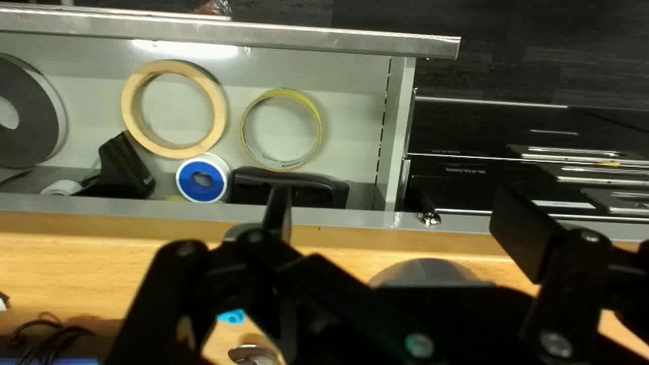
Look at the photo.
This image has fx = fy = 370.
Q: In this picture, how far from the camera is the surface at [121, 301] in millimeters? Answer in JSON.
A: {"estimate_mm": 312}
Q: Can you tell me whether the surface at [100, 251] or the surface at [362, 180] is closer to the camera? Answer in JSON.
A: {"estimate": "surface at [100, 251]"}
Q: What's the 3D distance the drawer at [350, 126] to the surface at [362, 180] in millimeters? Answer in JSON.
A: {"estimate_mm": 60}
